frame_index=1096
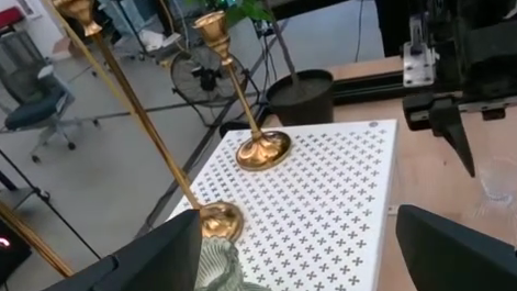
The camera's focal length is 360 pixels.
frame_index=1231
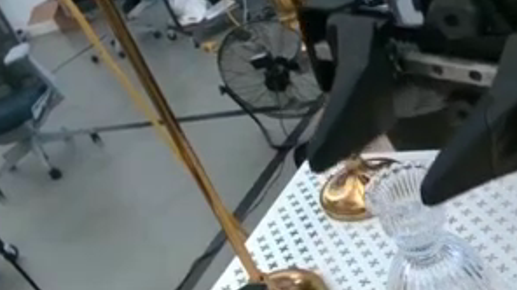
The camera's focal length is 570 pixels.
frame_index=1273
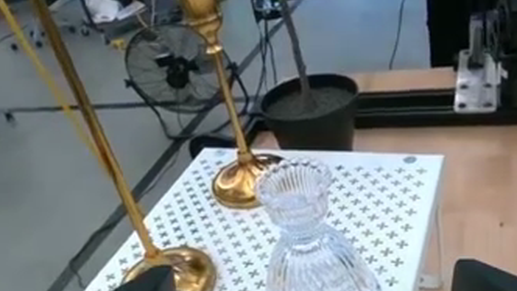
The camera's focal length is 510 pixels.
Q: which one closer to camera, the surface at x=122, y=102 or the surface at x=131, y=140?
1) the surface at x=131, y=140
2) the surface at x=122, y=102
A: 1
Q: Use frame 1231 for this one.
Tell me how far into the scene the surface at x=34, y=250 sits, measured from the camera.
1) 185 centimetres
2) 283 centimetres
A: 2
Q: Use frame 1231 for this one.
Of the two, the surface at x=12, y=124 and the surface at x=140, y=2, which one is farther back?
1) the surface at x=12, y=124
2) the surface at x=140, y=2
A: 2
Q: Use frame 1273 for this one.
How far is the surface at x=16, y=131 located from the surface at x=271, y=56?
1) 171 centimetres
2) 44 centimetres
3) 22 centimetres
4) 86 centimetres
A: 1
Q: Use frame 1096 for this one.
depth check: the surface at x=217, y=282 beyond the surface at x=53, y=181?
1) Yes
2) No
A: 2
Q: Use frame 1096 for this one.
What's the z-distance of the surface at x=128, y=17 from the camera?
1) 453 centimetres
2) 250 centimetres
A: 1
